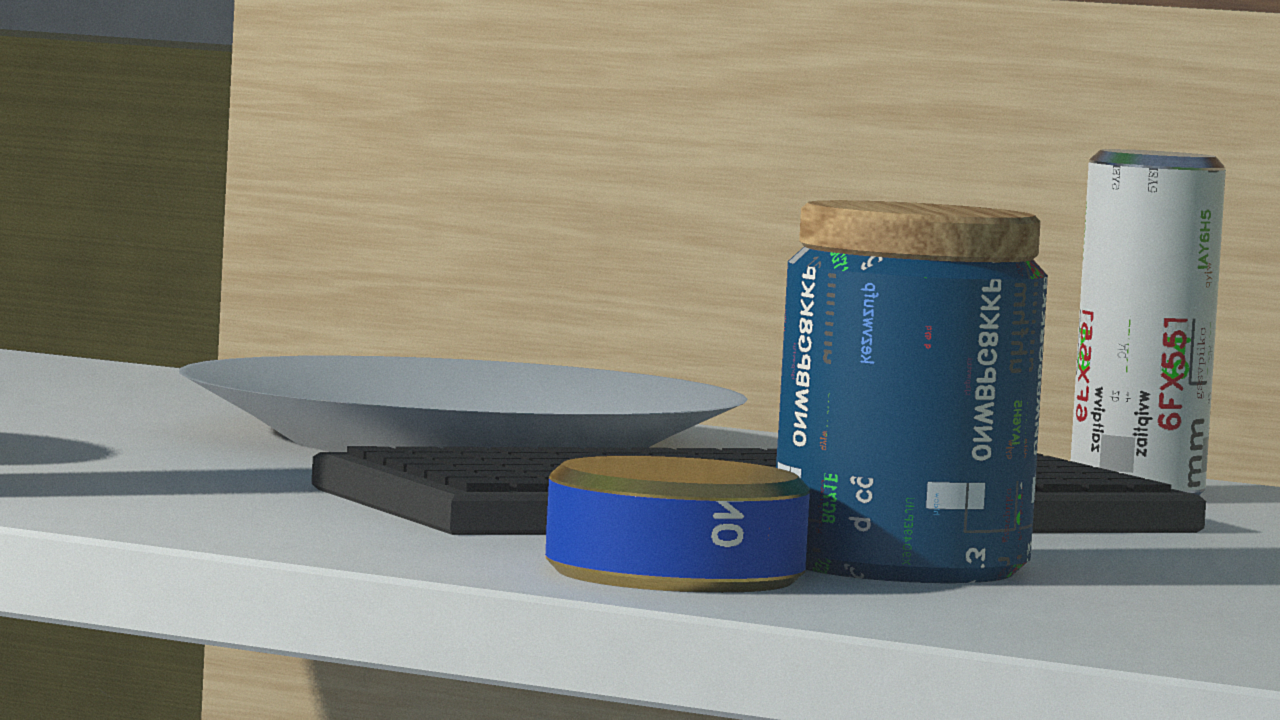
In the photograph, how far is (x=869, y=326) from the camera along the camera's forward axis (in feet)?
5.40

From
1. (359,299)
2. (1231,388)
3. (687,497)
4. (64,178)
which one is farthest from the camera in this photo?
(64,178)

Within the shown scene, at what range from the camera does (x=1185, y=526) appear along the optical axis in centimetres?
183.9

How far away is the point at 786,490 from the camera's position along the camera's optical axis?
1614 mm

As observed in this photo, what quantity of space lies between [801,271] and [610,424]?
27.2 centimetres

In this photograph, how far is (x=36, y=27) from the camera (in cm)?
442.1

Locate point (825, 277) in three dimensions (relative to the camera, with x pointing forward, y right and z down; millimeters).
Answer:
(1655, 61, -27)

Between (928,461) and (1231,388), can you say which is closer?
(928,461)

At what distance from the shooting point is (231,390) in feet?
6.36

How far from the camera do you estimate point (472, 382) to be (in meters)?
2.11

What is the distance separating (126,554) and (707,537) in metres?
0.20

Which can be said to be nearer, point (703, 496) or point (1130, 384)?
point (703, 496)

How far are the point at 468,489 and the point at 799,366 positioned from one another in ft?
0.44

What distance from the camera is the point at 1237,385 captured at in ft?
7.38

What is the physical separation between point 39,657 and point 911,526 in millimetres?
2654

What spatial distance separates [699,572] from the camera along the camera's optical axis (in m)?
1.60

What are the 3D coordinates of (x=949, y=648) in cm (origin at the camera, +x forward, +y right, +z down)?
(150.4, 9.3, 8.6)
